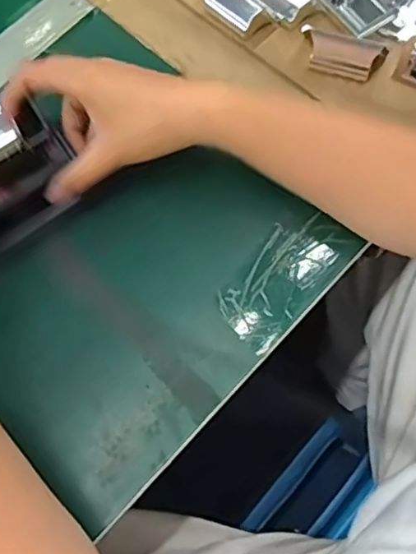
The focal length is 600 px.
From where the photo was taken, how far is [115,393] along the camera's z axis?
0.41 m

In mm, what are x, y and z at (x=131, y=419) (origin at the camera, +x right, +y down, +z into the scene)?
(-51, 94, 406)

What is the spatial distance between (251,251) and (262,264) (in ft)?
0.04

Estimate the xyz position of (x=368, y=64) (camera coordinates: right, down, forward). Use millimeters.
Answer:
(121, -160, 440)

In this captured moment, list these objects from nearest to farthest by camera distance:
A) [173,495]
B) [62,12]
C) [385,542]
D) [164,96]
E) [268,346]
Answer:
[385,542] < [164,96] < [268,346] < [62,12] < [173,495]

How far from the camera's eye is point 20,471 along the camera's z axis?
0.36 m

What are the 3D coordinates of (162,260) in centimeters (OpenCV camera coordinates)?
(-3.2, -1.2, 42.4)

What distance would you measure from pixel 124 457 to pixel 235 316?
0.384 feet

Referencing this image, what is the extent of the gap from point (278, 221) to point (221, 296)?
68 mm

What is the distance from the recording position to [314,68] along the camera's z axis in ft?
1.47

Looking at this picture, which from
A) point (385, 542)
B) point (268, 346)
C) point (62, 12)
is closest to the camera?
point (385, 542)

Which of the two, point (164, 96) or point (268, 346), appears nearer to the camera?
point (164, 96)

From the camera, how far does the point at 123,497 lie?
38.8 cm

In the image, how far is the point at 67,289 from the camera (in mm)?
429

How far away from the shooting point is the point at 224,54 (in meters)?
0.46

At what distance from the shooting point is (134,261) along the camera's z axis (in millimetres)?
426

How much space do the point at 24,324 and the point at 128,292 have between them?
7.7 centimetres

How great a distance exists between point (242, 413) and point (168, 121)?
0.65 m

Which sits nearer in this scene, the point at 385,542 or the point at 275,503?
the point at 385,542

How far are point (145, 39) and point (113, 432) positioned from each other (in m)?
0.30

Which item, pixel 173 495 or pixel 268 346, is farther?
pixel 173 495

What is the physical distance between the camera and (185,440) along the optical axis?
0.40 metres

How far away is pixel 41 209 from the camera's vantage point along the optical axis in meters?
0.43
